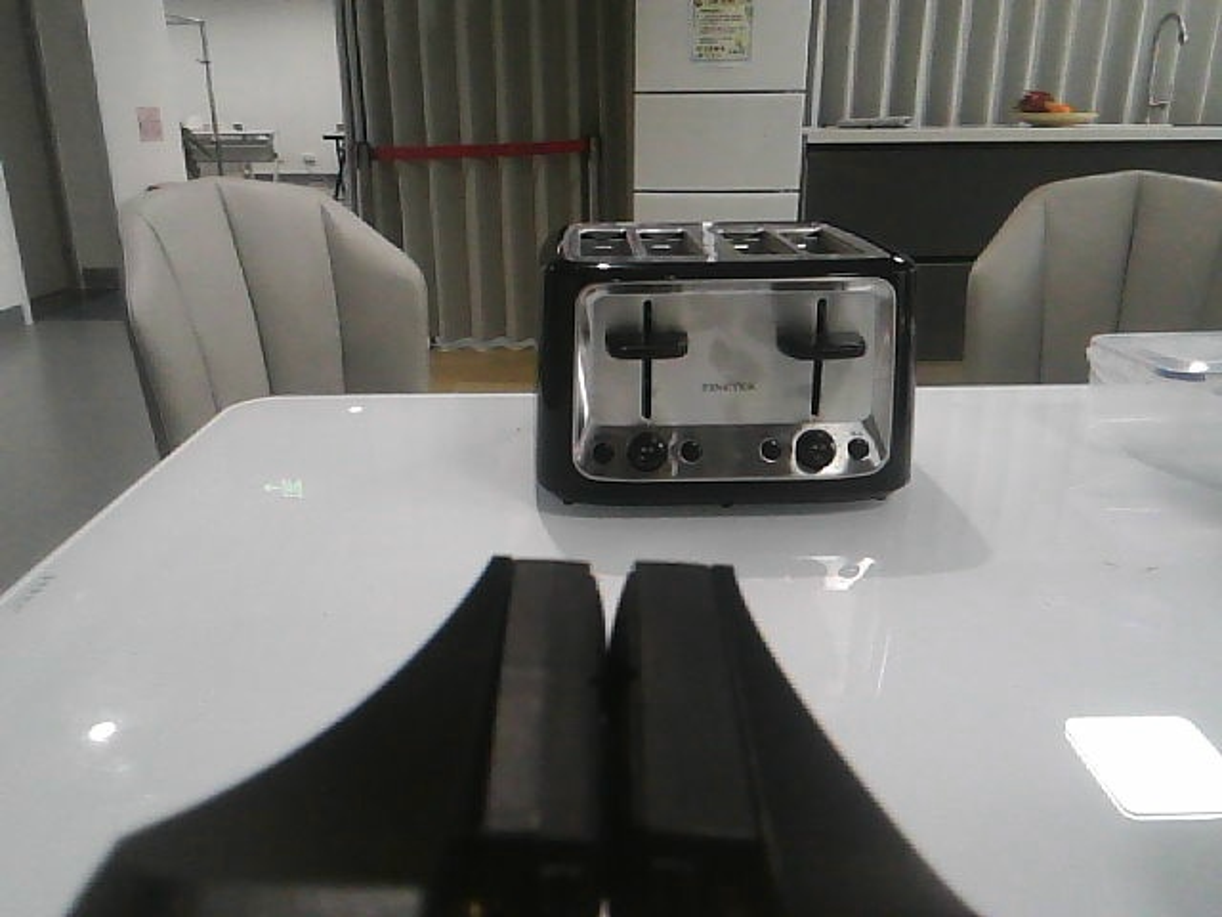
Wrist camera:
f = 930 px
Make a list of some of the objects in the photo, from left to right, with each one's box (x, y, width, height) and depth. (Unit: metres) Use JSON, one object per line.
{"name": "beige chair", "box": [120, 178, 308, 273], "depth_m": 1.489}
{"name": "black silver toaster", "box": [537, 224, 378, 280], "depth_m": 0.623}
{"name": "beige chair", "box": [964, 172, 258, 212], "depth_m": 1.646}
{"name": "clear plastic container", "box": [1086, 332, 136, 155], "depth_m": 0.726}

